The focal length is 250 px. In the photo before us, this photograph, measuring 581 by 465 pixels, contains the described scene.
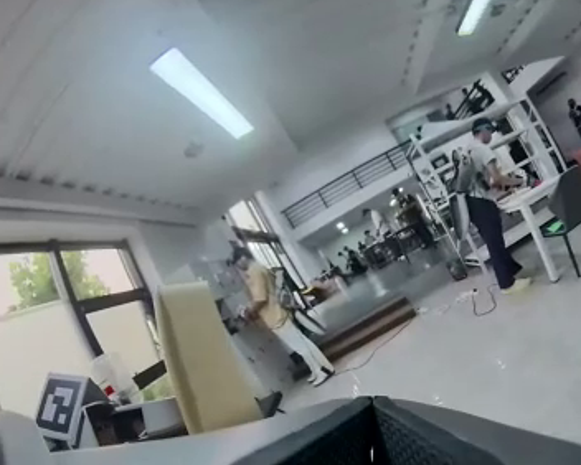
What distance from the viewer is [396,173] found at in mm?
4398

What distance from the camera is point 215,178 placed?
3.545m

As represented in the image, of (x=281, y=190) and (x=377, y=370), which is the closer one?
(x=377, y=370)

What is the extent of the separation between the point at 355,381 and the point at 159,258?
2.511 m

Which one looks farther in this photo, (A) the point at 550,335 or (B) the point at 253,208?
(B) the point at 253,208

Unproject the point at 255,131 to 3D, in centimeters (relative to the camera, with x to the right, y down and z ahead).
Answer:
(-44.4, -117.5, 300.8)

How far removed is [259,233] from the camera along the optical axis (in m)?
4.964

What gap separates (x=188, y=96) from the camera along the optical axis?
171.6cm

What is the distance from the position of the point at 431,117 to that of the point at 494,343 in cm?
468.5

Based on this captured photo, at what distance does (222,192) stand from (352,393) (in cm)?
327.4

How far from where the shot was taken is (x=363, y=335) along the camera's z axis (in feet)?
8.814

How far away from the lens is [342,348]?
2719mm

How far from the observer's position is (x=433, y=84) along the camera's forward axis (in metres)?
3.064

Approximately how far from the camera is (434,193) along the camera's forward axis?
288.6cm

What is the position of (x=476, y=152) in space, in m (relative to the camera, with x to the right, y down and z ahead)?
(1.464, -0.739, 1.687)

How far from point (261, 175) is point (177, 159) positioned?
129.9 centimetres

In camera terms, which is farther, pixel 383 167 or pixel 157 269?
pixel 383 167

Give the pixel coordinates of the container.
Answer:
(207, 355)
